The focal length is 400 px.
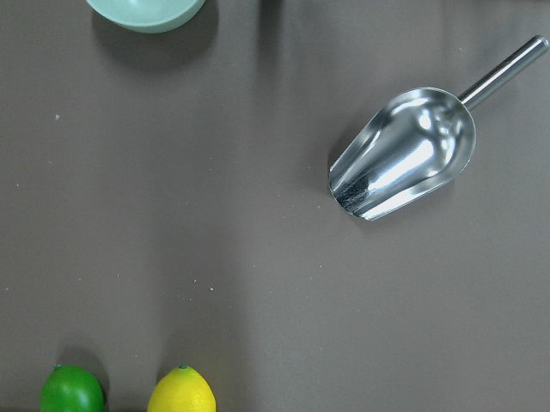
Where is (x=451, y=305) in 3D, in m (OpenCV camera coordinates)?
(0.186, 0.107, 0.420)

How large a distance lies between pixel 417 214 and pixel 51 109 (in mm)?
408

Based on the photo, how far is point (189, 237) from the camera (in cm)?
42.4

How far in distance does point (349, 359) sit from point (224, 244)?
0.590 ft

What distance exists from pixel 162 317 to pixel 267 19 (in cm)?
33.8

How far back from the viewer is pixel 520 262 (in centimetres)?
42.0

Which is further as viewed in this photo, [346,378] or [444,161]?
[346,378]

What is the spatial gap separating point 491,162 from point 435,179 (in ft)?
0.255

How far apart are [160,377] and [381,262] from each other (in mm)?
266

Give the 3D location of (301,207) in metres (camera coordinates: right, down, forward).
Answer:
(0.027, 0.003, 0.423)

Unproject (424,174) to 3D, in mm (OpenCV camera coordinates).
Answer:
(148, -30, 396)

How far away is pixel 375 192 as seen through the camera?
403mm

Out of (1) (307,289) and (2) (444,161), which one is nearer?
(2) (444,161)

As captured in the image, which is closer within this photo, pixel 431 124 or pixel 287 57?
pixel 431 124

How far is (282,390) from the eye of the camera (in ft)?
1.382

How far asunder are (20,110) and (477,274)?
520 millimetres

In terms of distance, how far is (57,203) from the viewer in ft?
1.396

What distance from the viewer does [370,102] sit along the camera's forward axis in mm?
424

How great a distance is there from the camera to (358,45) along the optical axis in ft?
1.392

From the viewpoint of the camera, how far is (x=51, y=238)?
425 mm

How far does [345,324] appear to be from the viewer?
42.1cm
